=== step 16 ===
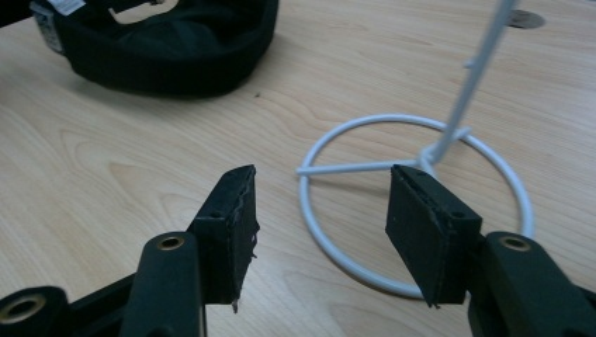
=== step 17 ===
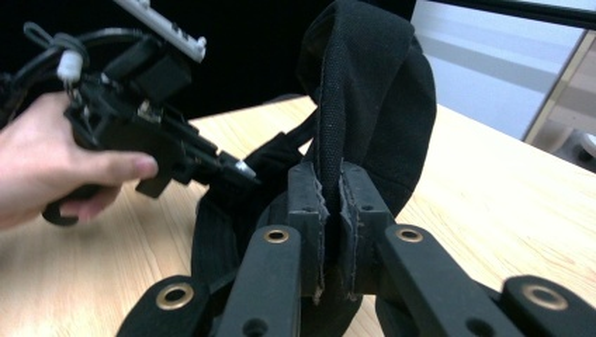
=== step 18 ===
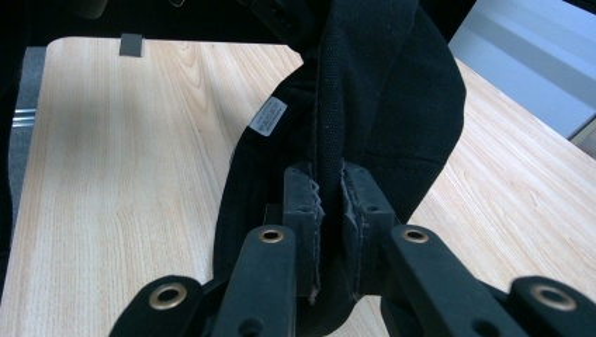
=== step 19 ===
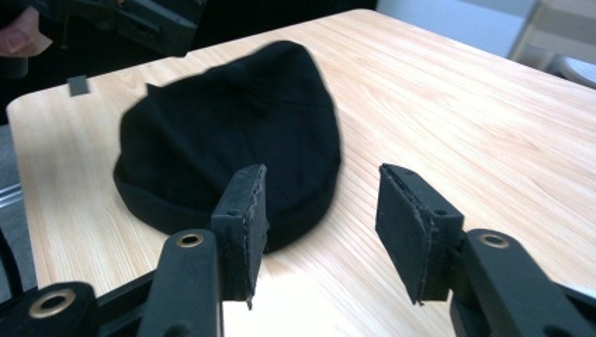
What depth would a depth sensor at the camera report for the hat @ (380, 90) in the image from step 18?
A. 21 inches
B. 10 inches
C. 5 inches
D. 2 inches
C
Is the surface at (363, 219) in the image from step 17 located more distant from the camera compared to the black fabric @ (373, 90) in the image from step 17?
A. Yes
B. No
B
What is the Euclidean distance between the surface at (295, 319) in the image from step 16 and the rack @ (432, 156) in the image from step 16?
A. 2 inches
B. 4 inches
B
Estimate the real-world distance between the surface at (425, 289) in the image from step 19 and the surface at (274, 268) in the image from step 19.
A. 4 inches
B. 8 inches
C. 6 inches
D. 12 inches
C
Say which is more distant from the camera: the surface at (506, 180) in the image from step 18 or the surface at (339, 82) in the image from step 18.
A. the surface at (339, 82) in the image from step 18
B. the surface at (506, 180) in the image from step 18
B
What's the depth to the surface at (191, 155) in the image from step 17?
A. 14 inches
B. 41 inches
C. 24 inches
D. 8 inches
D
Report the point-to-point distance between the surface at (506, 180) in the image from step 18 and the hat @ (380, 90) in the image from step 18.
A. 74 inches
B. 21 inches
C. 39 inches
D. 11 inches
D
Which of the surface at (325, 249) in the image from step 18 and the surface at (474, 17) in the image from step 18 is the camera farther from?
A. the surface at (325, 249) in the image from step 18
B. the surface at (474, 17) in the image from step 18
B
